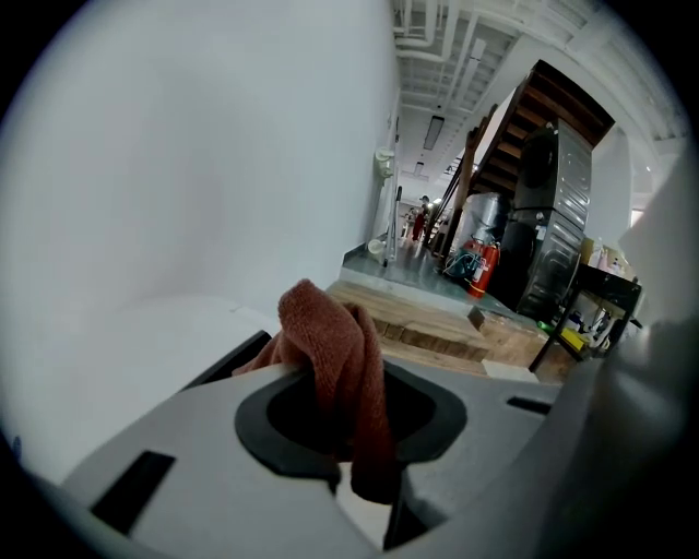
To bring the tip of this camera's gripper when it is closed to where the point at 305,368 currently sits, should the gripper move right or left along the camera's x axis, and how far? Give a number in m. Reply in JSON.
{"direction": "left", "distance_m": 0.030}

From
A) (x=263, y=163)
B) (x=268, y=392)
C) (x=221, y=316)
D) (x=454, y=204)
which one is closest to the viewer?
(x=268, y=392)

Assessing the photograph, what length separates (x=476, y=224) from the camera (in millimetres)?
1606

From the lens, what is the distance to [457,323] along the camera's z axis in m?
0.904

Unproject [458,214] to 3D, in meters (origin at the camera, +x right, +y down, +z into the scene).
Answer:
(1.813, -1.046, 2.307)

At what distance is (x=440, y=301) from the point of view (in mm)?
1048

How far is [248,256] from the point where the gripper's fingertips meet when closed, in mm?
374

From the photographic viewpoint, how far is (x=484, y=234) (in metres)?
1.541

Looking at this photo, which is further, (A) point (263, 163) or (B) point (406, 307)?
(B) point (406, 307)

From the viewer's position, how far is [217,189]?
23.6 centimetres

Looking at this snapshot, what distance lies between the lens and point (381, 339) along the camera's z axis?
834 mm

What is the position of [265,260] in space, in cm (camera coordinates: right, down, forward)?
(-22.7, -5.0, 43.2)

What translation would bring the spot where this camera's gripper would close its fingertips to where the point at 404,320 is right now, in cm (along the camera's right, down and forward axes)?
(30.5, 17.7, 74.9)

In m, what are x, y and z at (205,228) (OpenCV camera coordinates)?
(-0.259, -0.091, 0.241)

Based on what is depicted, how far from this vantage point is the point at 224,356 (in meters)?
0.122

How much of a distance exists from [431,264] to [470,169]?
73.82 inches

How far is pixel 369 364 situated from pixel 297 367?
39 mm

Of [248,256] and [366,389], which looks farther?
[248,256]

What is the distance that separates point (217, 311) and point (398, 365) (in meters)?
0.213

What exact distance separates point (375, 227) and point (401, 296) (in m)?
1.226

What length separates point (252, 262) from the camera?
1.266 ft

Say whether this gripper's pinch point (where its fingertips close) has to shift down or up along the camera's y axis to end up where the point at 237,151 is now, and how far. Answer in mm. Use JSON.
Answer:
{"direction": "up", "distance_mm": 302}

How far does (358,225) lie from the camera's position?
1.310 meters

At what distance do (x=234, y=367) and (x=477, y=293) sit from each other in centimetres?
151.7

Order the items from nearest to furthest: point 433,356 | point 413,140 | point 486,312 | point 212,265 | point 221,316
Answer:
point 221,316 < point 212,265 < point 433,356 < point 486,312 < point 413,140

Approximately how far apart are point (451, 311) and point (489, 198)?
1.545m
